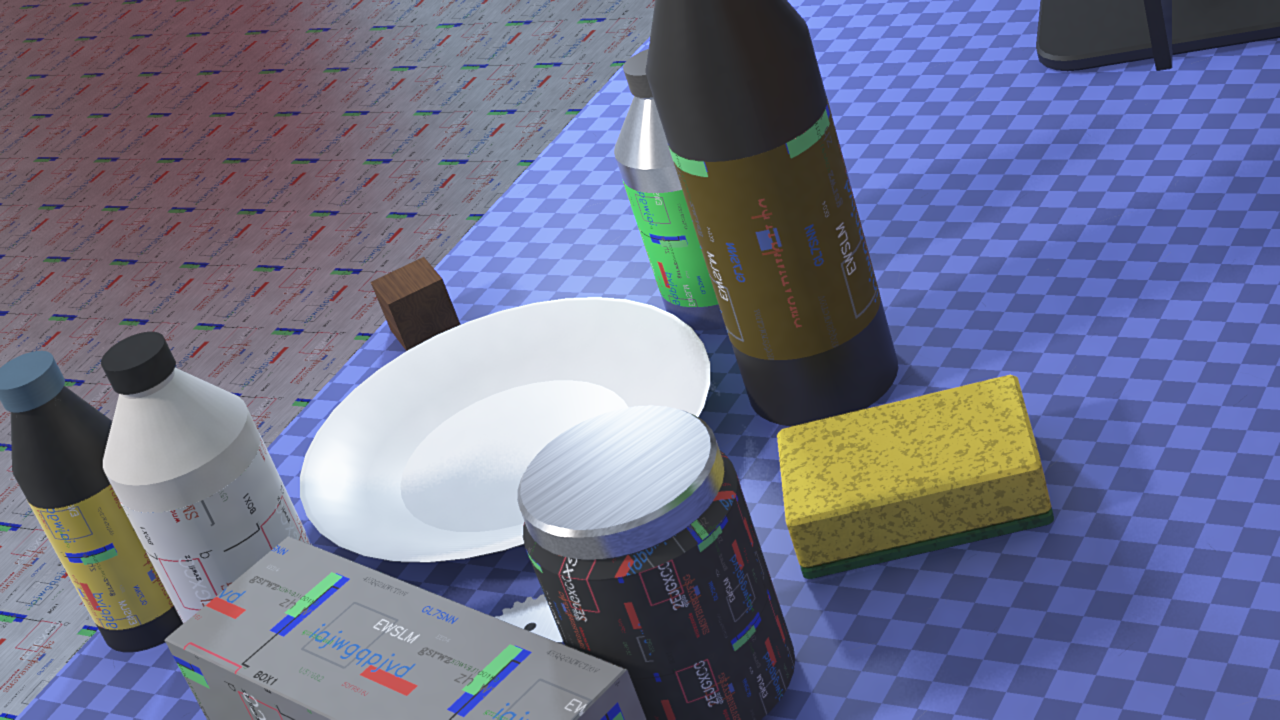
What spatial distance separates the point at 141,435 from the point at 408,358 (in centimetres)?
22.6

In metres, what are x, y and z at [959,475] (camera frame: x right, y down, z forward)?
(0.136, 0.049, 0.928)

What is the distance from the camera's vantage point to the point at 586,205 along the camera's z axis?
1301 millimetres

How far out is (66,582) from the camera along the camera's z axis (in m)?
2.726

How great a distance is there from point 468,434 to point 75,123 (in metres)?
3.069

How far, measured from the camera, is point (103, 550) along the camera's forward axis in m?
1.019

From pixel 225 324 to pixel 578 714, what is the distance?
2.442 m

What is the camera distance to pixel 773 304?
101.0 cm

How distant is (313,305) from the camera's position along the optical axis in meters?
3.147

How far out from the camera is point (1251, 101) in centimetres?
118.0

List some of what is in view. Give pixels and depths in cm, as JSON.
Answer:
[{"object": "plate", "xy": [485, 421], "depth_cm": 112.7}]

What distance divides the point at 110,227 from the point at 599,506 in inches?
113.60

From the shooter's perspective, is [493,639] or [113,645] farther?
[113,645]

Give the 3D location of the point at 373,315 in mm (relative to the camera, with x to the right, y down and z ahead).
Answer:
(-377, -63, 3071)

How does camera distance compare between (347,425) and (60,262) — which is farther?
(60,262)

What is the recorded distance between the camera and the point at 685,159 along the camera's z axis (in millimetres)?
984

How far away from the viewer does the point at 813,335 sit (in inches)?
40.10

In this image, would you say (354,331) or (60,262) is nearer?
(354,331)
